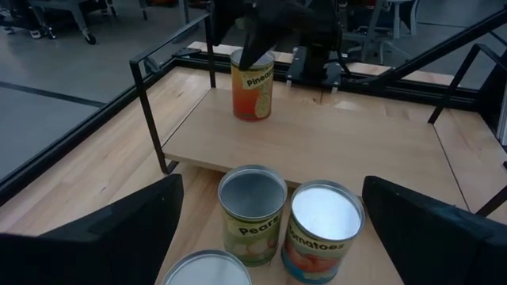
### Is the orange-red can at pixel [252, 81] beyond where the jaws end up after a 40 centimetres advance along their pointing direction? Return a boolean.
False

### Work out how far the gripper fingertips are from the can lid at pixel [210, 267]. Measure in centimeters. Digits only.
12.6

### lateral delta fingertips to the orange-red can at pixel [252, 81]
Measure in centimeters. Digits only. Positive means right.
-1.6

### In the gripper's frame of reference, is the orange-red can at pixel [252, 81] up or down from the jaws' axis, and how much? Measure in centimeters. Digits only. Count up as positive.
1.4

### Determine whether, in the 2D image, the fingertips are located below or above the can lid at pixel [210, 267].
Above

